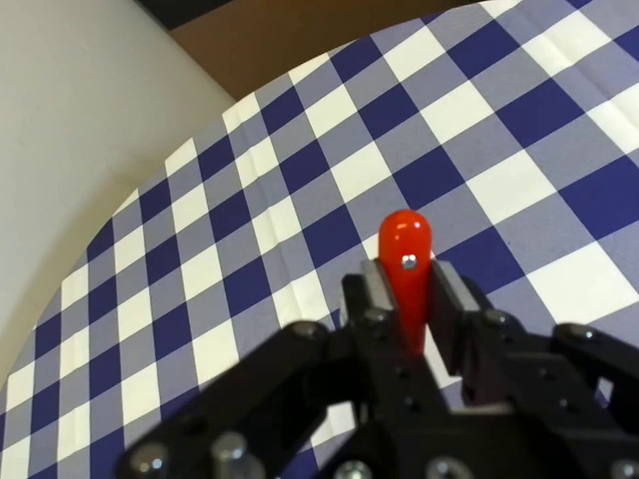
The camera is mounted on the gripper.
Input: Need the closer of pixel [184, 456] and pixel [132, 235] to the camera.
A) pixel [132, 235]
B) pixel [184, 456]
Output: B
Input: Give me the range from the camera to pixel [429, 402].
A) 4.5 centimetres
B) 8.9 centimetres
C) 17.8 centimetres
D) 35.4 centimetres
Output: B
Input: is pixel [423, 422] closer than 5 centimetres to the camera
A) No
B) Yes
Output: A
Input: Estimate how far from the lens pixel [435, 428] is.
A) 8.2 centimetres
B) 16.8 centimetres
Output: A
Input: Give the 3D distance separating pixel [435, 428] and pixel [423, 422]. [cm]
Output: 0.2 centimetres.
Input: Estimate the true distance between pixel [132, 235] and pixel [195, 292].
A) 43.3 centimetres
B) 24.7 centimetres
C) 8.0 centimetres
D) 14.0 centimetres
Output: D
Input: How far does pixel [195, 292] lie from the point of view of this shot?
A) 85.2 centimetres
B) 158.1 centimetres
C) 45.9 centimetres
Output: C
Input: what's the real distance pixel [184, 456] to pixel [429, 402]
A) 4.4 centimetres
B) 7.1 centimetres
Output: A
